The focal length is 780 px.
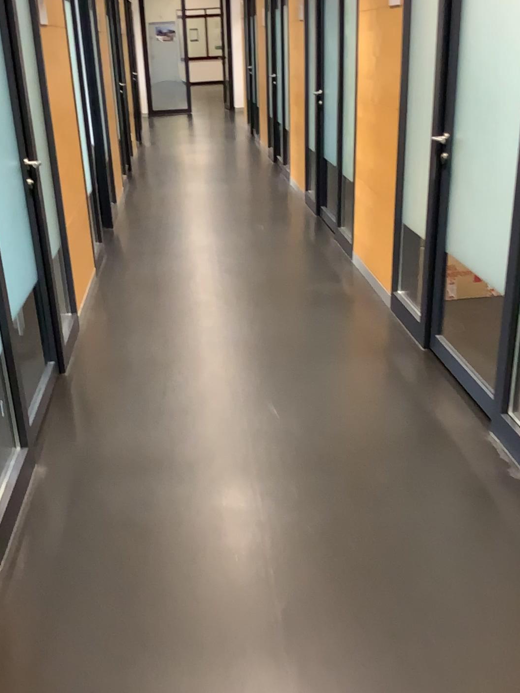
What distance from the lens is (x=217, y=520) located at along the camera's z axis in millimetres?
2596

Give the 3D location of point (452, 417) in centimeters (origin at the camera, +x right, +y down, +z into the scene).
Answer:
(80, 30, 327)

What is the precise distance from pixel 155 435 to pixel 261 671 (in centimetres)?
137

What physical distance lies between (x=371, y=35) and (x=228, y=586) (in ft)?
11.8

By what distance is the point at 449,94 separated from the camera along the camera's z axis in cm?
373

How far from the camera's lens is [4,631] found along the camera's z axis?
211 centimetres

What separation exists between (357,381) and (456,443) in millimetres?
697

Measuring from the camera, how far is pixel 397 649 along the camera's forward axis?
6.62 ft

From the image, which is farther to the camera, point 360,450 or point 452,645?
point 360,450

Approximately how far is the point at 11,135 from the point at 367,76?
7.56ft

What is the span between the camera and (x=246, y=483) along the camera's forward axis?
2.81 m

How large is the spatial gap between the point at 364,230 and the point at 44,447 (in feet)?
8.36

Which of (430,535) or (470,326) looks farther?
(470,326)

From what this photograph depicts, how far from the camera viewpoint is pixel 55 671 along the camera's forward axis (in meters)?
1.96

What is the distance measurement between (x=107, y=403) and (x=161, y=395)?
0.25 metres

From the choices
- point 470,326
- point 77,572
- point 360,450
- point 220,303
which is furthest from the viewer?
point 220,303

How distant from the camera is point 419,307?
13.6 ft

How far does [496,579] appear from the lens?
2265 millimetres

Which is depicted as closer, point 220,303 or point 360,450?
point 360,450

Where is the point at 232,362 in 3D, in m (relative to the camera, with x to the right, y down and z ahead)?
(-0.14, 0.08, 3.87)

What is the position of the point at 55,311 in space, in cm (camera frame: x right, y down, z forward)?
(-105, -18, 399)

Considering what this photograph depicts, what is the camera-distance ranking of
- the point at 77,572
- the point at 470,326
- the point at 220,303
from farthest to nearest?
1. the point at 220,303
2. the point at 470,326
3. the point at 77,572

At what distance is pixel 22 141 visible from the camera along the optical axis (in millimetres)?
3486
